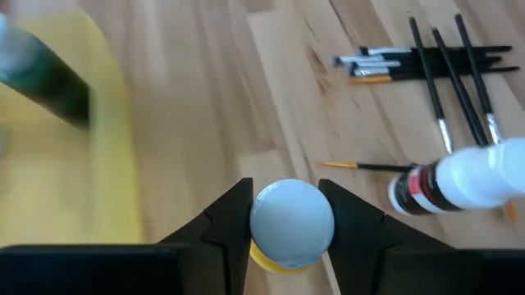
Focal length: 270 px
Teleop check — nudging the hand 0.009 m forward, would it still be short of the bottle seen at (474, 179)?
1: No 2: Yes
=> 2
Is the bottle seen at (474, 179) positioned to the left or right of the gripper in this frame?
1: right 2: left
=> 1
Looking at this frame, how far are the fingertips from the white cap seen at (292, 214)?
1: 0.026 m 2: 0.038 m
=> 1
